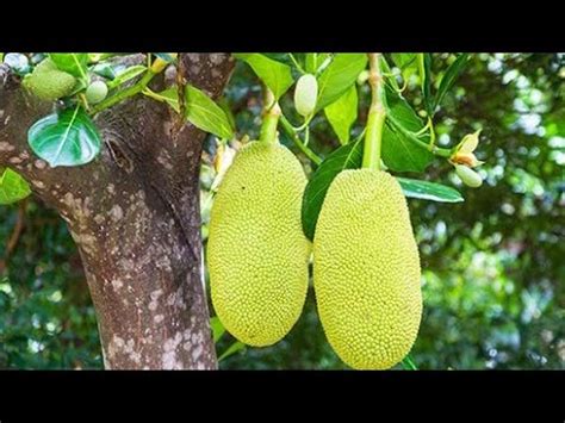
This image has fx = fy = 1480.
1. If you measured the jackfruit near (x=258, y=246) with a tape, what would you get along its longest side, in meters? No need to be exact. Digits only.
0.4
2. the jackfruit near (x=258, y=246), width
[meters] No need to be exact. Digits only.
0.2
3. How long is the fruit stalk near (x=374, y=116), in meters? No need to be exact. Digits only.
0.2
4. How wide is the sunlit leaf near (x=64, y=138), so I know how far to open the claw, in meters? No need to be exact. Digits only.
0.1
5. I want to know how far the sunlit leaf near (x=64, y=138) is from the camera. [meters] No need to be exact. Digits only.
2.4
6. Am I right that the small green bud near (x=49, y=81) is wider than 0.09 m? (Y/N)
N.
